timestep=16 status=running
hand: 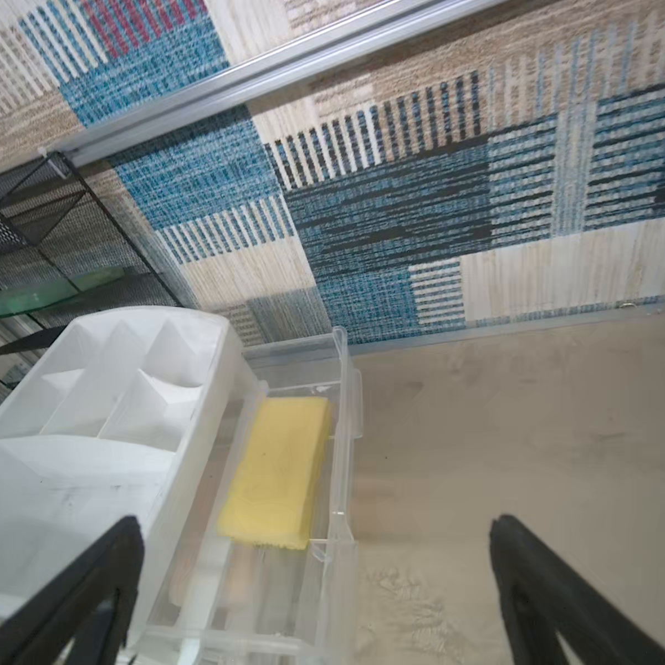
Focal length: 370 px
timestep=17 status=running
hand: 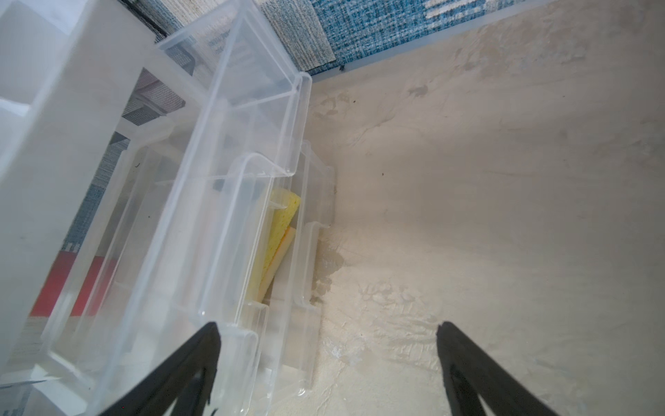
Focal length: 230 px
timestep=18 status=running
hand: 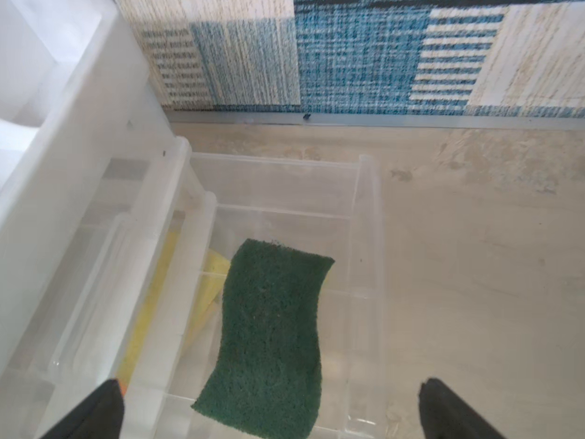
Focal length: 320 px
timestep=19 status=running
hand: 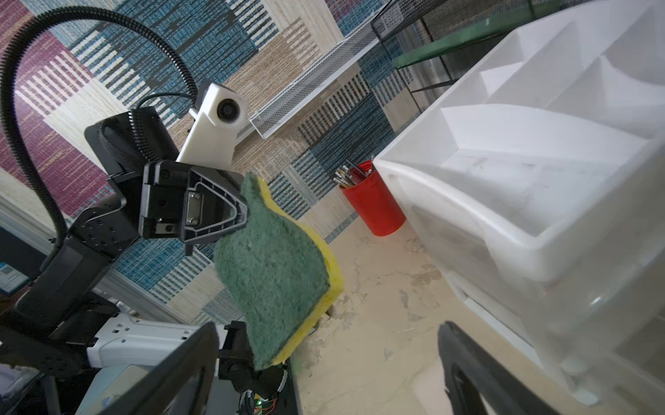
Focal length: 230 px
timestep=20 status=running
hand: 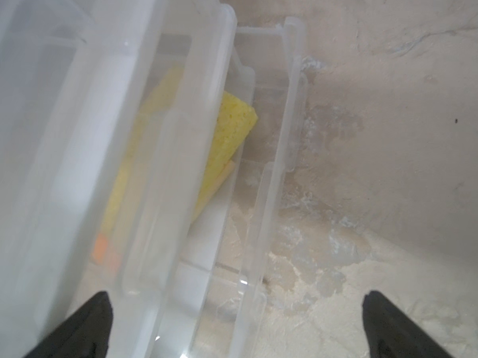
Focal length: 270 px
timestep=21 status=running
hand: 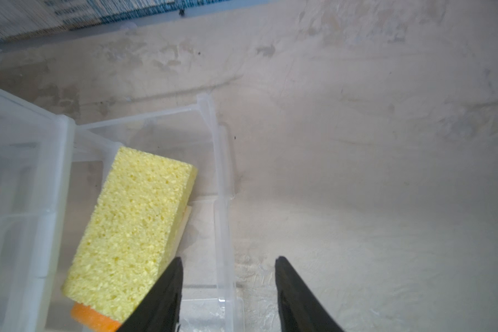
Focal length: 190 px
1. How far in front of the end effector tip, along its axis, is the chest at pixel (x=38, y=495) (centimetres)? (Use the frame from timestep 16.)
16.0 cm
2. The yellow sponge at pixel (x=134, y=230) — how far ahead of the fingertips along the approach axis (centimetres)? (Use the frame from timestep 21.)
5.3 cm
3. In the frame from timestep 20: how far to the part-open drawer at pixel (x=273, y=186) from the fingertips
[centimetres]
12.0 cm
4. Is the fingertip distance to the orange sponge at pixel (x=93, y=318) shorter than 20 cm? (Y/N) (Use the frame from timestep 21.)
Y
